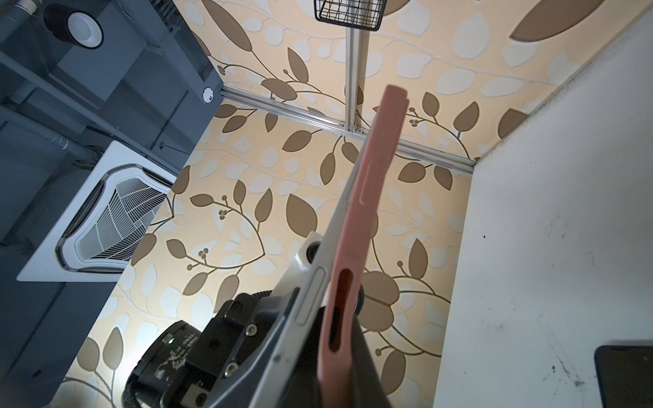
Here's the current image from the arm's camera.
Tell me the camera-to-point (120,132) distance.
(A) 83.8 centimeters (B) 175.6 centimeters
B
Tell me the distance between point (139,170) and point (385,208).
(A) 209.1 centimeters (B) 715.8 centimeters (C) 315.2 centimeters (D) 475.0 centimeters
A
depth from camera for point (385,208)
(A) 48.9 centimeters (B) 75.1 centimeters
B
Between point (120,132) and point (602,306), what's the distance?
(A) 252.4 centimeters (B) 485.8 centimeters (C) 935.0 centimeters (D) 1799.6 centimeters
A
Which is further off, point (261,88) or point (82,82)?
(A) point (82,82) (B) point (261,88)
A
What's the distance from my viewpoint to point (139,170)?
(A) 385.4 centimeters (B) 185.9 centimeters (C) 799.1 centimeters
B
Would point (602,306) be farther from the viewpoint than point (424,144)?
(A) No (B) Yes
A
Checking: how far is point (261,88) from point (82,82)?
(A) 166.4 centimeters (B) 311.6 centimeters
A
